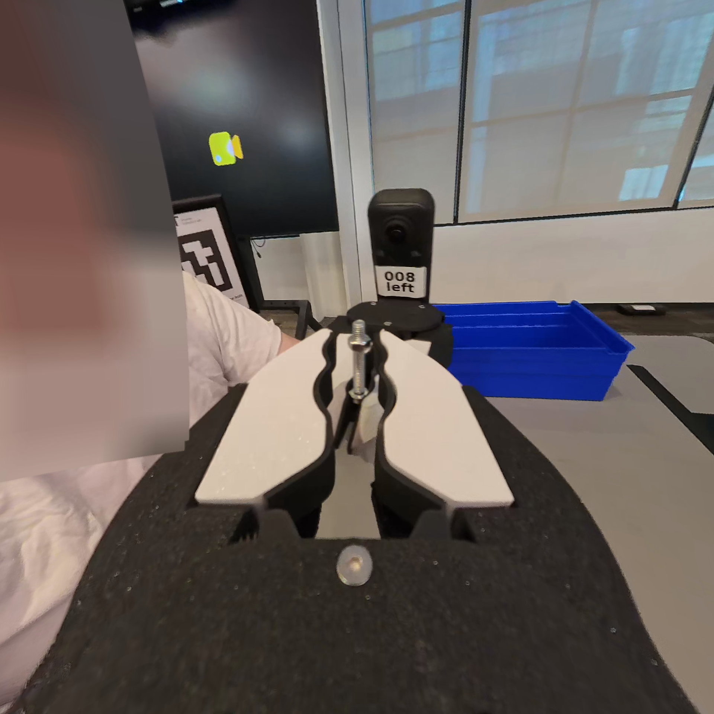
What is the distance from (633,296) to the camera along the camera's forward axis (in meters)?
2.51

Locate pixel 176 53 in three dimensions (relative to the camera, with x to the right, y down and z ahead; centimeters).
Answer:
(-81.8, -137.6, 135.7)

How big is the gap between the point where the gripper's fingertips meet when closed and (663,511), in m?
0.41

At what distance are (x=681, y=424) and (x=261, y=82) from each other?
185.3cm

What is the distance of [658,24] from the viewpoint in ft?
6.09

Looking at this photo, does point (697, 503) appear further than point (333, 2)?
No

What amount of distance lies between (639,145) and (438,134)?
1413mm

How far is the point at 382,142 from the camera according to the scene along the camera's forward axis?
2502 mm

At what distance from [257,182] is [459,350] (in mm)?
1563

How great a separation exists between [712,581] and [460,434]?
386 mm

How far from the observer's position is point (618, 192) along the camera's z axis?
2.28m

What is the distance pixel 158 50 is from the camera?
136.5 centimetres

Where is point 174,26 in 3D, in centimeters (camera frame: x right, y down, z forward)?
(-80.0, -144.9, 131.3)

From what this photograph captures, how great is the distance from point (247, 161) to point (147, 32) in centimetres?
62.6

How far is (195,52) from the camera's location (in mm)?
1345

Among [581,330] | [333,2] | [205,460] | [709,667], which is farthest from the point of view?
[333,2]

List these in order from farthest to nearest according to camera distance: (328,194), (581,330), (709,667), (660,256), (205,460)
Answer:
(660,256)
(328,194)
(581,330)
(709,667)
(205,460)

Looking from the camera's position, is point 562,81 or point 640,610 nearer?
point 640,610

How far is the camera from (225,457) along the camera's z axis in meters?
0.07

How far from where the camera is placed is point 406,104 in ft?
7.70

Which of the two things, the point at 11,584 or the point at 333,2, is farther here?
the point at 333,2

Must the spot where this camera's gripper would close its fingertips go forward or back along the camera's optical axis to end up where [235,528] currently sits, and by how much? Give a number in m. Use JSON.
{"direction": "back", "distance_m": 0.086}

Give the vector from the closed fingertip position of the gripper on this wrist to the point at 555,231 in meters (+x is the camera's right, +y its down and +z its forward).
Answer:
(1.615, -1.007, 2.290)

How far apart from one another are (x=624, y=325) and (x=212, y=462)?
10.141 feet

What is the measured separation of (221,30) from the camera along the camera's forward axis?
129.2 cm

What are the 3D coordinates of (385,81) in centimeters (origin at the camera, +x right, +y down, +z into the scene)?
(21.7, -212.9, 231.3)

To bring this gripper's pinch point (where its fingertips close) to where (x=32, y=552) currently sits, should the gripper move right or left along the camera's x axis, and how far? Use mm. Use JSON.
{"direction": "left", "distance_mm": 250}
